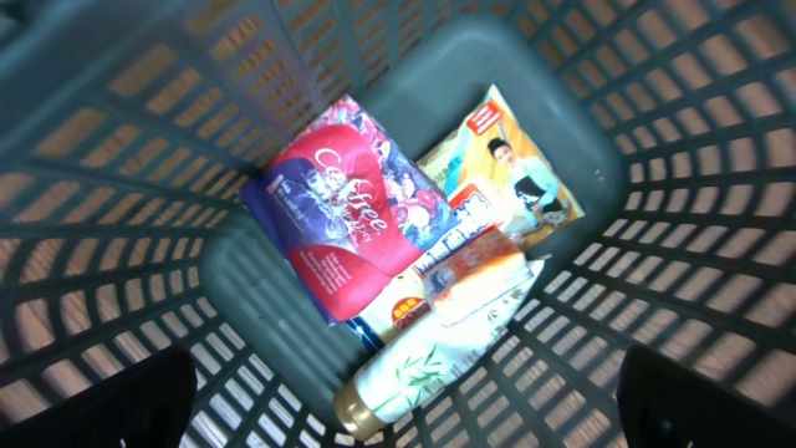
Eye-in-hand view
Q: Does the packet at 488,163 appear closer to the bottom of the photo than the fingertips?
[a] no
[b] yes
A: a
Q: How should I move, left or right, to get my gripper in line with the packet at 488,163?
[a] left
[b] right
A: b
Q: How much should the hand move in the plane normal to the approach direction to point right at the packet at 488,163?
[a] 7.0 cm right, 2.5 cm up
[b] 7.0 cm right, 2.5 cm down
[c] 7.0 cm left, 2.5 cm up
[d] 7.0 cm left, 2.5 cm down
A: b
